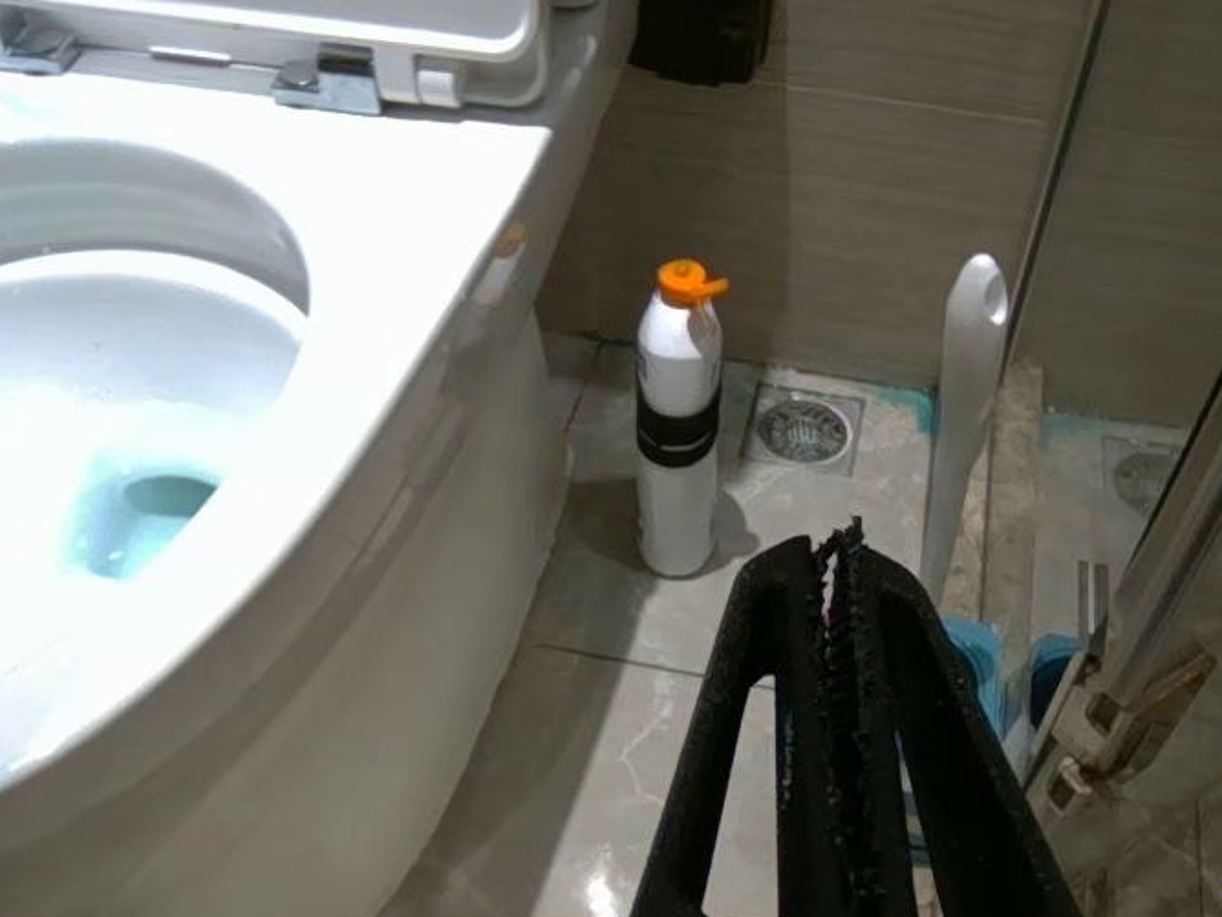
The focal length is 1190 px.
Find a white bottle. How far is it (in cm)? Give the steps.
Pixel: (677, 436)
Opposite edges: (633, 415), (721, 419)
Apparent span = sqrt((721 - 633)^2 + (419 - 415)^2) = 88 px
Real span: about 6.0 cm
Depth = focal length * real span / apparent span = 1190 * 6.0 / 88 = 81.1 cm
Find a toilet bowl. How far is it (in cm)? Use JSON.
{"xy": [392, 216], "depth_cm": 55.6}
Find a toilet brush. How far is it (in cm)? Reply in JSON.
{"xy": [964, 368], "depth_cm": 52.2}
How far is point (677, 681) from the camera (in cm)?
85.9
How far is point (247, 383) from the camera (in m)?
0.65
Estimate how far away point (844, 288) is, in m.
1.01
